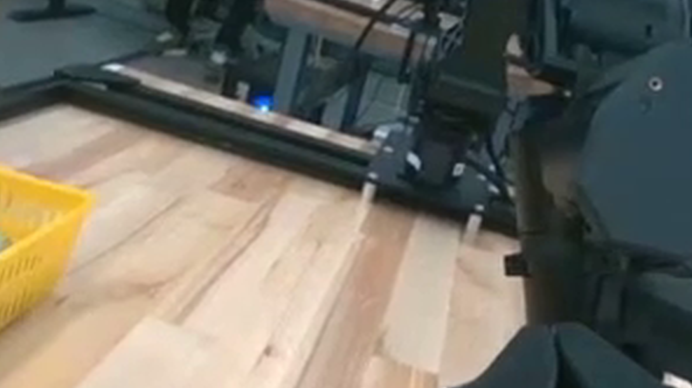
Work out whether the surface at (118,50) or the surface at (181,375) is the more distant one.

the surface at (118,50)

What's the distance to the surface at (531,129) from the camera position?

32.7 cm

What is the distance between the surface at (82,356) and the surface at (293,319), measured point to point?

13.0 cm

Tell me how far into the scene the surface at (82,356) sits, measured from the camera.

42.1 cm

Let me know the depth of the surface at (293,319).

50.2 cm

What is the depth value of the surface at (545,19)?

34.5 cm

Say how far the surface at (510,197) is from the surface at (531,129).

43.6 cm

